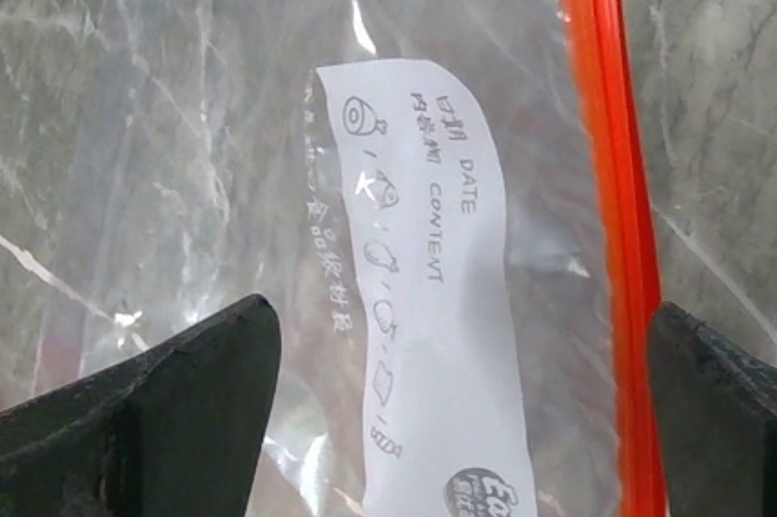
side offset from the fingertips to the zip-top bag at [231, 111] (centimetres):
left 8.7
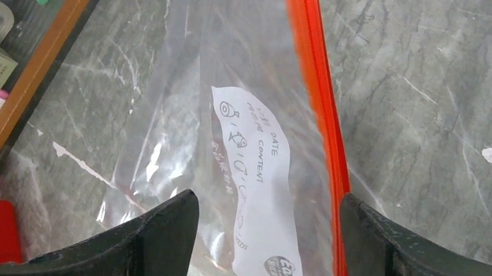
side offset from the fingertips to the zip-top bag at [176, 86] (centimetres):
left 9.2
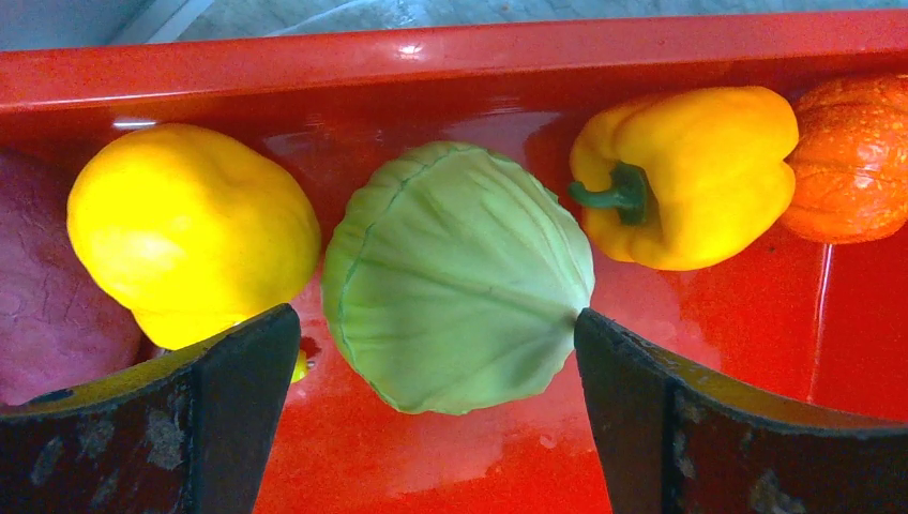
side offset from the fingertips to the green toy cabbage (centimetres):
right 0.8
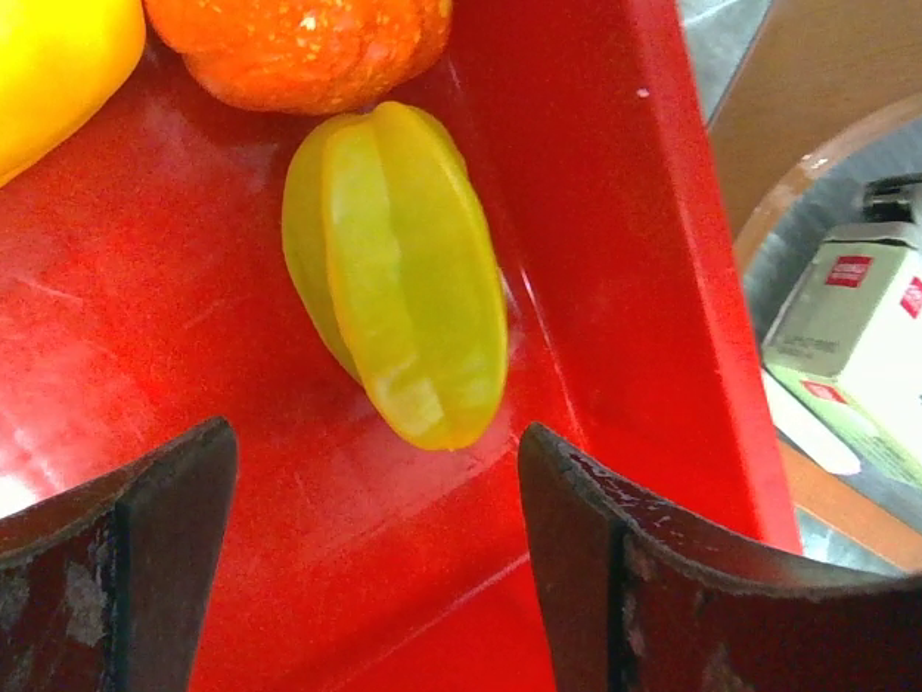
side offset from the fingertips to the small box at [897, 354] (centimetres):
right 17.8
